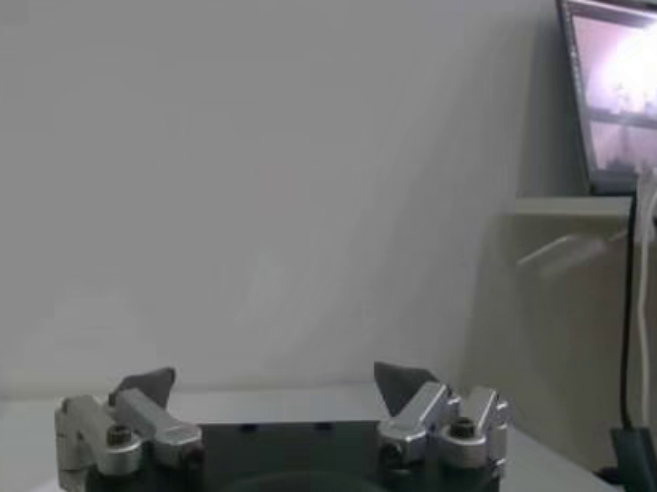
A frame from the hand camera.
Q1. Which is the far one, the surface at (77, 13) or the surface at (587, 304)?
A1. surface at (587, 304)

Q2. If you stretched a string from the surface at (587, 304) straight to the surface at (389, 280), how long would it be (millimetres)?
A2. 306

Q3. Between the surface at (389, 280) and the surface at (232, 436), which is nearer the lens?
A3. surface at (232, 436)

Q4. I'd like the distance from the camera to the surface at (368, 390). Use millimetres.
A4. 596

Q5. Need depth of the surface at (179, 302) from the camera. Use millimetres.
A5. 529

